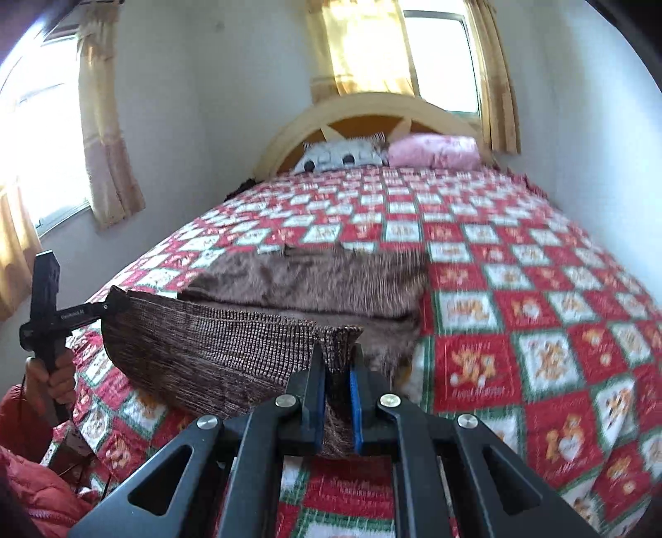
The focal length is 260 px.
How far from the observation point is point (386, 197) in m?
0.800

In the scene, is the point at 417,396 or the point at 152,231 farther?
the point at 152,231

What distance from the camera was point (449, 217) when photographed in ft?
1.934

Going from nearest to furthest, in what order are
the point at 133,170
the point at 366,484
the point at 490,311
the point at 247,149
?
the point at 366,484 < the point at 490,311 < the point at 133,170 < the point at 247,149

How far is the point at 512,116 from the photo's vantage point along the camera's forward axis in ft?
3.706

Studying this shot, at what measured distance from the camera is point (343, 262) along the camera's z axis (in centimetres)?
44.4

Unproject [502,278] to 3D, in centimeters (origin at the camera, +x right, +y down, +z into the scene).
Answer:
(27.2, -1.0, 34.3)

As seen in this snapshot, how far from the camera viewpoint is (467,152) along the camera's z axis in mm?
1117

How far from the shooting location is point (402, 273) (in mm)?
370

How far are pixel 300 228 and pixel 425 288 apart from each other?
40.1 cm

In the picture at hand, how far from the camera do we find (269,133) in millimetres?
1763

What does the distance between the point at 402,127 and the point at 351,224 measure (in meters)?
1.351

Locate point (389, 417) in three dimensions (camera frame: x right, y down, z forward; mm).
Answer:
(17, 40, 68)

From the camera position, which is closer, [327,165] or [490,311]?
[490,311]

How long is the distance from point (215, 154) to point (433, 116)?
184.5cm

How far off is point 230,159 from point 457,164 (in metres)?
1.826

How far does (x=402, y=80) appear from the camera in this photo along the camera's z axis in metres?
1.308
